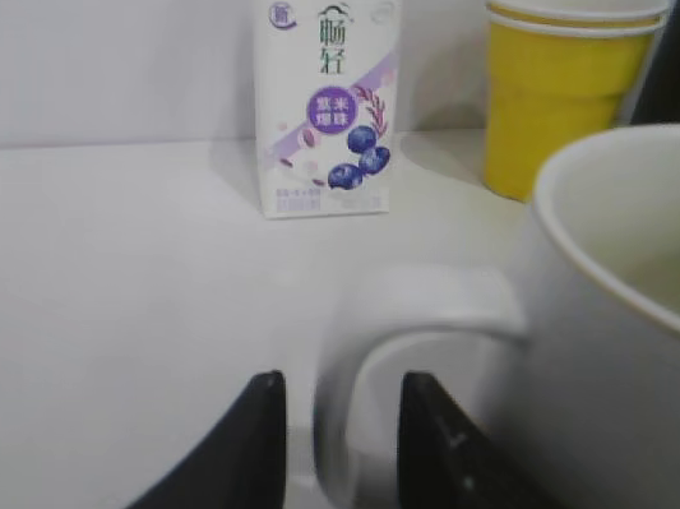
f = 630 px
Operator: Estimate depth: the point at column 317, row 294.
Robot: 8.6 inches
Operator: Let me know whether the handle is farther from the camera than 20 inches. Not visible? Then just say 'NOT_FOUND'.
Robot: No
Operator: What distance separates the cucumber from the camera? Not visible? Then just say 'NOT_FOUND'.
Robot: NOT_FOUND
